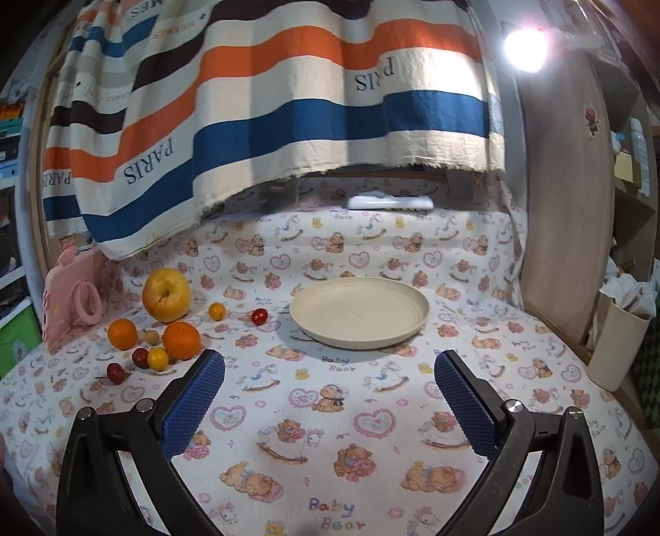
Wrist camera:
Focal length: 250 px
<question>farther from camera: the spot at x=529, y=332 than the spot at x=479, y=226? Write 1 for yes and 0 for no.</question>
<answer>0</answer>
<question>Work out how far the empty cream plate seen at x=359, y=312 is from the camera's viewpoint.</question>
<answer>0.363 m.</answer>
<question>How far away from the viewer does the big yellow apple seen at x=166, y=294 sit?</question>
<answer>0.341 m.</answer>
<question>Pick the nearer of the lone red cherry tomato seen at x=259, y=316 and the spot at x=500, y=351.</question>
<answer>The spot at x=500, y=351.</answer>
<question>If I'm looking through this camera, how far away is the white remote seen at x=390, y=203?</question>
<answer>0.382 m.</answer>
<question>Need depth of the spot at x=326, y=469 from the camera.</question>
<answer>0.147 m.</answer>
<question>Give me the depth of the spot at x=511, y=179.</question>
<answer>0.372 m.</answer>
<question>What is the Euclidean distance between the white remote seen at x=390, y=203 and the empty cream plate seen at x=359, y=312?</question>
<answer>0.177 m.</answer>
